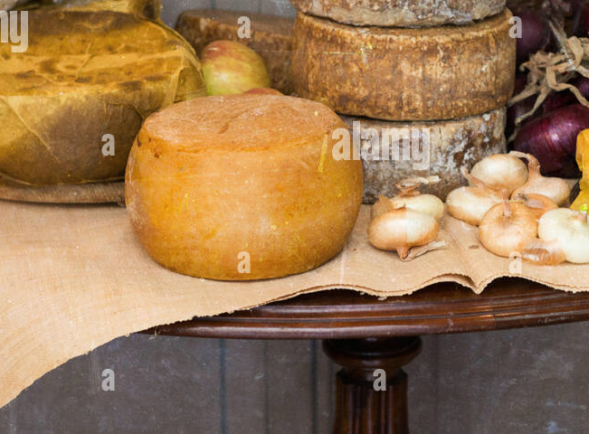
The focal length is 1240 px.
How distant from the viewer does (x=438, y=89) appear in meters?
1.36

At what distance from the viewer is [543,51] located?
1539 millimetres

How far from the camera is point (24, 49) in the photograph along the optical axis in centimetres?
148

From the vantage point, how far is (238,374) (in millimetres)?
2085

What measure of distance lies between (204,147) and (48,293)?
221 mm

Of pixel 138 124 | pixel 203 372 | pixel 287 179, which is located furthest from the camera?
pixel 203 372

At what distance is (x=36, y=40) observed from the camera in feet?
4.90

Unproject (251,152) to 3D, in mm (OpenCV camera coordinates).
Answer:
(-42, -64, 1219)

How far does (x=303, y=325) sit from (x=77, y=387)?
927 millimetres

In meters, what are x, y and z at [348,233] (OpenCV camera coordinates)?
(0.06, 0.02, 1.29)

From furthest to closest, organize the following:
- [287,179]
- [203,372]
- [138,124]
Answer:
[203,372], [138,124], [287,179]

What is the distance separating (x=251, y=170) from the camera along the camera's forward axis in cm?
122

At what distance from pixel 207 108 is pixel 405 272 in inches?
11.0

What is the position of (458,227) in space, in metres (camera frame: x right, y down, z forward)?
(0.18, 0.01, 1.36)

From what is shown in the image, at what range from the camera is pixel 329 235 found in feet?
4.13

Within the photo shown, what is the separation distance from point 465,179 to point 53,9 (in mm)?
559

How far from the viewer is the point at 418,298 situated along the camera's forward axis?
4.04 ft

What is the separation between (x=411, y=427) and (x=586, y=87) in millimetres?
806

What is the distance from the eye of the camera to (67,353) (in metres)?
1.21

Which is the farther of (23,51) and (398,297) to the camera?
(23,51)

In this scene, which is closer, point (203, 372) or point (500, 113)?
point (500, 113)

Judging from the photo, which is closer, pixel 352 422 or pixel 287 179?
pixel 287 179

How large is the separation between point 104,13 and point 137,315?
0.48 metres
